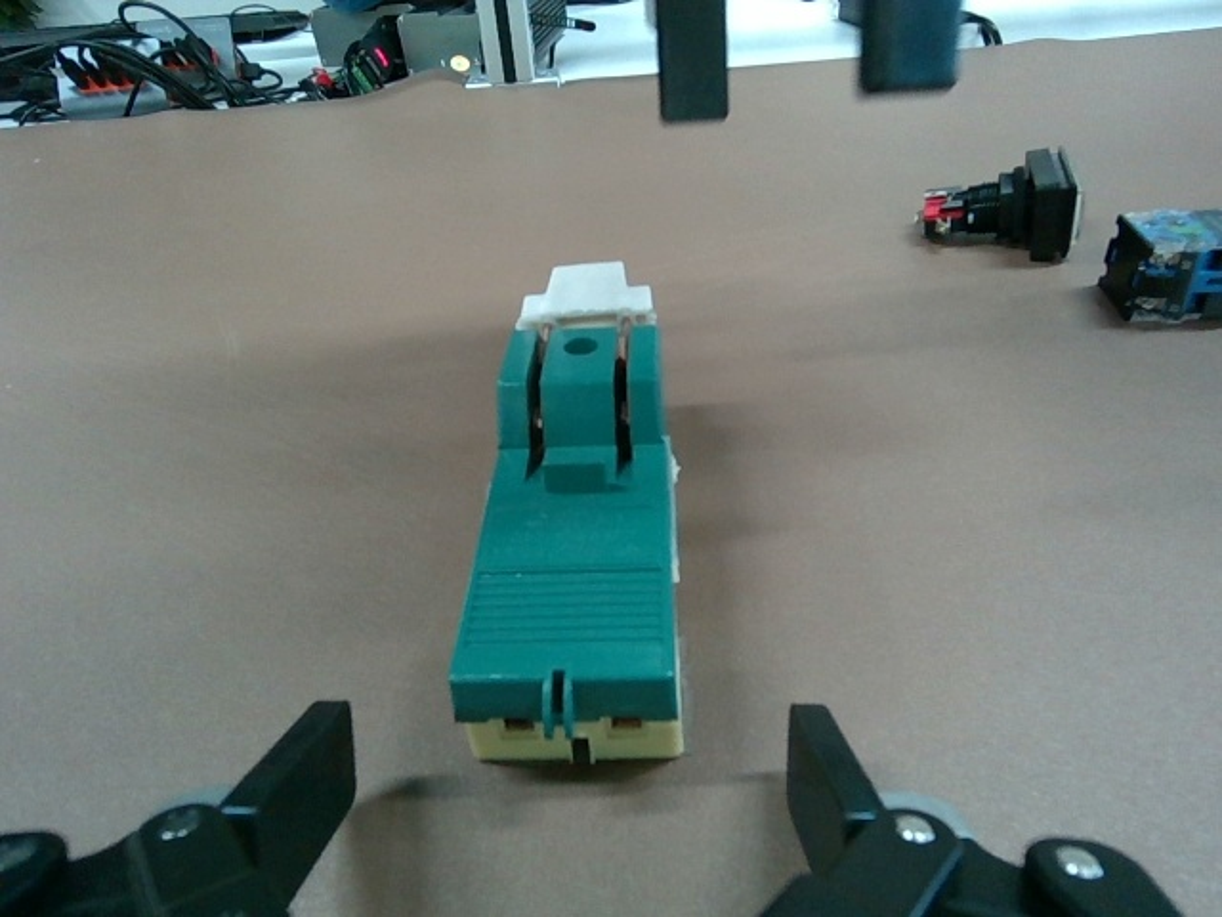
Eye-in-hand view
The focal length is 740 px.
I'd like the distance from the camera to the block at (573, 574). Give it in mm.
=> 155 mm.
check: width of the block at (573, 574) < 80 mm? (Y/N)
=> Y.
